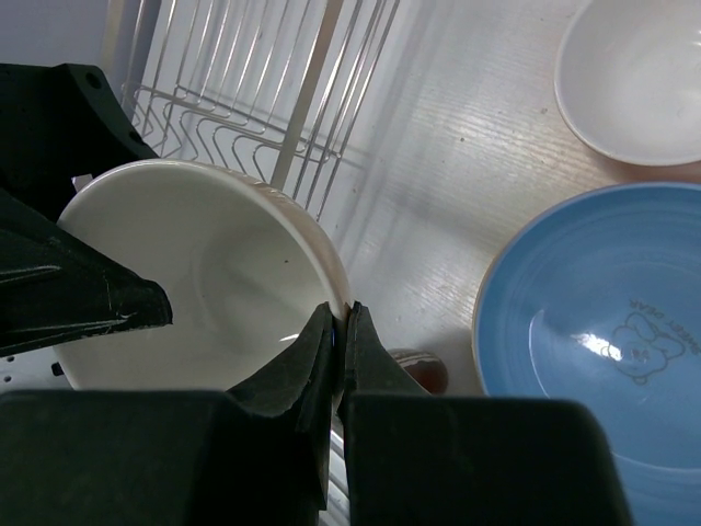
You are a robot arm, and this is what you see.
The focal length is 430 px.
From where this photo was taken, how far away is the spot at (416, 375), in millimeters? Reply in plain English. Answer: The spot at (416, 375) sits 300 mm from the camera.
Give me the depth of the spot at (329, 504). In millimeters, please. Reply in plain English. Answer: The distance between the lens and the spot at (329, 504) is 85 mm.
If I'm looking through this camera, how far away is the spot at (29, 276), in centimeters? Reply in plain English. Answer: The z-distance from the camera to the spot at (29, 276) is 13.8 cm.
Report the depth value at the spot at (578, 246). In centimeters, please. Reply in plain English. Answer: Measured from the camera, the spot at (578, 246) is 28.0 cm away.
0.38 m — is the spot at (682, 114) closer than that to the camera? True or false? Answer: True
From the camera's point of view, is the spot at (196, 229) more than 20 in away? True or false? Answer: False
